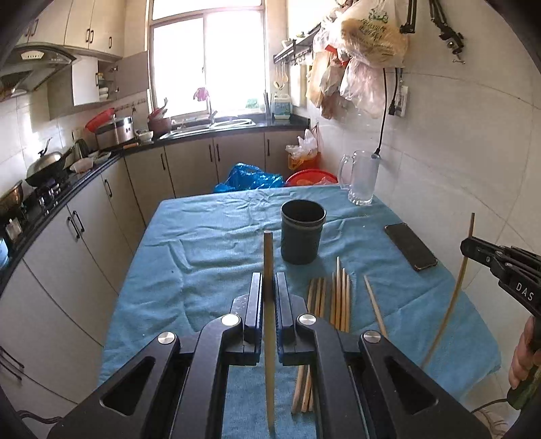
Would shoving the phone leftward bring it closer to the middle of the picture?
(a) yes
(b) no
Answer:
a
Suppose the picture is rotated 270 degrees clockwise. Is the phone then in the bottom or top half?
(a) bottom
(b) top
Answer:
b
